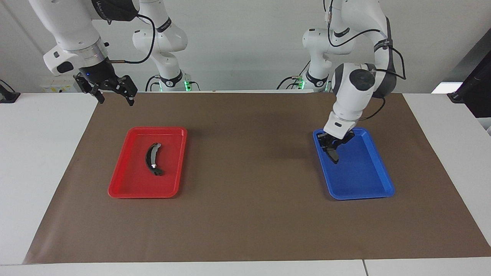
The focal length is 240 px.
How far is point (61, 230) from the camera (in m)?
0.826
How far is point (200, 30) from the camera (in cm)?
161.3
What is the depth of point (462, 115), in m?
1.201
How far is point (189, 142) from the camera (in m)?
1.055
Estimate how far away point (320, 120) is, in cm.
114.0
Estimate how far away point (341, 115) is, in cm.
71.6
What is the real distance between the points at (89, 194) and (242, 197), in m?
0.590
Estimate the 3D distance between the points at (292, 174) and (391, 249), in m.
0.420
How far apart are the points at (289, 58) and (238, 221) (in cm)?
139.3
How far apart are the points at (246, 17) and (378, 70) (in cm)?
111.1
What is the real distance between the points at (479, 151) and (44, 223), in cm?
181.2
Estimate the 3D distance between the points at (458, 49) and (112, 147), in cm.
247.6
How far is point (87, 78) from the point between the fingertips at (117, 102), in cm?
13.2
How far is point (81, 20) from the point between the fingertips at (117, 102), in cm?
27.1
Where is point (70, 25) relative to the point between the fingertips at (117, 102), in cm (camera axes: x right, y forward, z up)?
3.7, -24.1, 11.9
